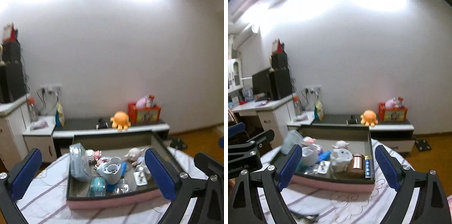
The camera depth at the round counter near [54, 208] is 19 cm.
The straight-line distance between point [175, 79] and the round counter near [54, 208] is 173 cm.
From the viewpoint of this photo, point [175, 79] is 147 cm away.
From where the picture was taken, the pink-sided box near [113, 199] is about 20 cm away.
